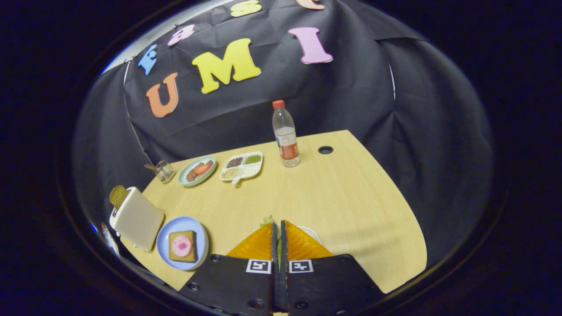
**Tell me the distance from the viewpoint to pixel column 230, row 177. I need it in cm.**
45.5 cm

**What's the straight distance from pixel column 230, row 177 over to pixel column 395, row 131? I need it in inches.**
34.5 in

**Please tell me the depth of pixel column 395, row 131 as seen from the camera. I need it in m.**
0.611 m

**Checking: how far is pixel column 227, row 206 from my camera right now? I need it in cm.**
35.4 cm

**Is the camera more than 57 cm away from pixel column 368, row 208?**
no

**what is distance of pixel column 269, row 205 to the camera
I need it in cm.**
33.9 cm

